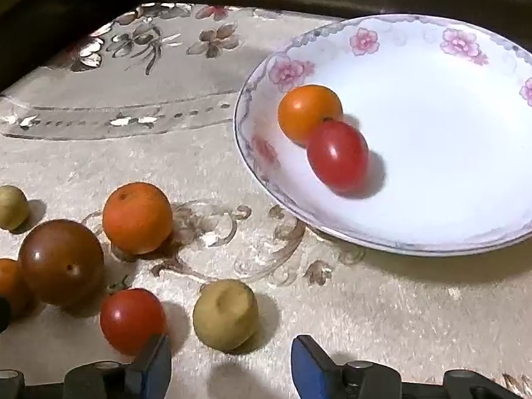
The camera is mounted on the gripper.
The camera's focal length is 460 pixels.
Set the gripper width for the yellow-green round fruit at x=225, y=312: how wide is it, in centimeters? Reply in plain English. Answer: The true width of the yellow-green round fruit at x=225, y=312 is 2.6 centimetres.
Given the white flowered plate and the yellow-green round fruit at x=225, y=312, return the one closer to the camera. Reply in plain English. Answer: Of the white flowered plate and the yellow-green round fruit at x=225, y=312, the shallower in depth is the yellow-green round fruit.
